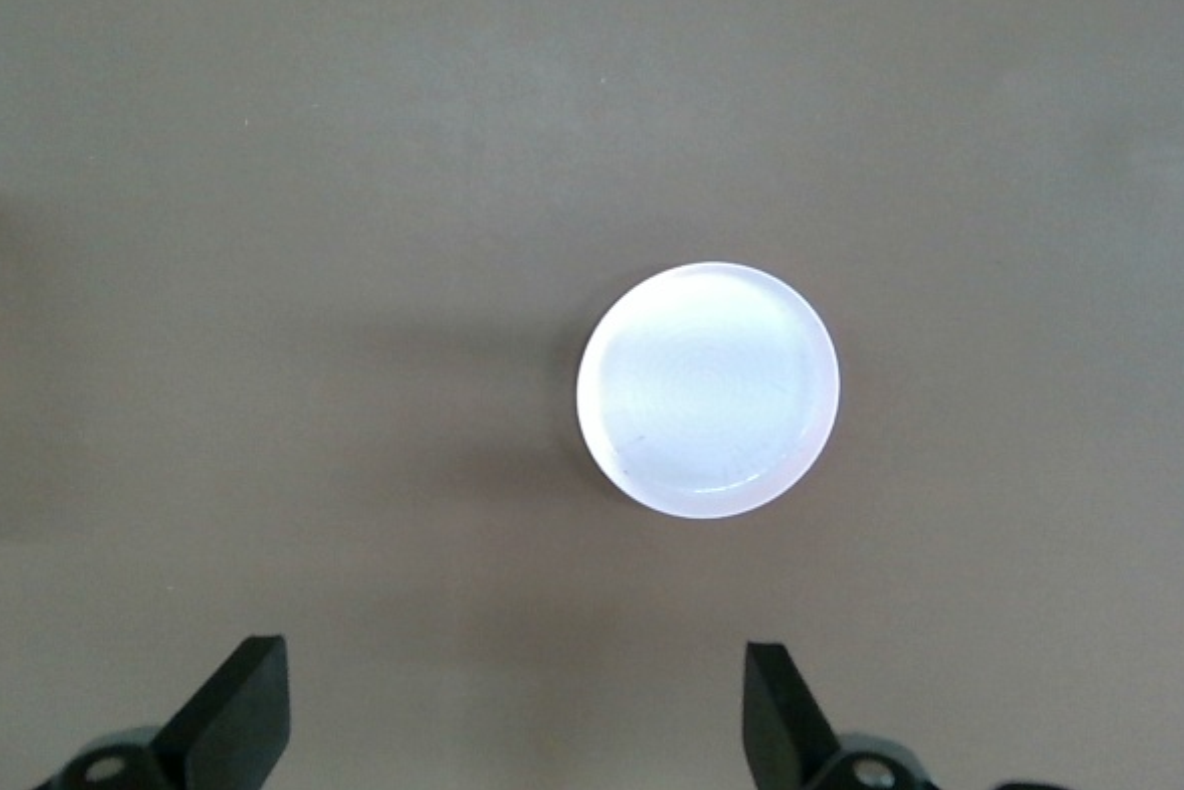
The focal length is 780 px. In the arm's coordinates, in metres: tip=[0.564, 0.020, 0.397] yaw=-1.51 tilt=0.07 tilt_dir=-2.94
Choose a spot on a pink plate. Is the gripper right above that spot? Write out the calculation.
Pink plate: at (706, 392)
Going straight down, the gripper lands at: (547, 357)
Error right in the image ≈ 0.114 m
Error up in the image ≈ -0.027 m
Image right, in the arm's axes = (cos(yaw), sin(yaw)) = (cos(-1.51), sin(-1.51)) = (0.061, -0.998)
Image up, in the arm's axes = (-sin(yaw), cos(yaw)) = (0.998, 0.061)
Move = error right · image right + error up · image up = 0.114 · (0.061, -0.998) + (-0.027) · (0.998, 0.061) = (-0.020, -0.115) m
Target = tip + move = (0.564, 0.020) + (-0.020, -0.115) = (0.544, -0.095) m
Distance to move = √((-0.020)² + (-0.115)²) = 0.117 m
Lined up (within 0.02 m)? 0.117 ≥ 0.02, so no
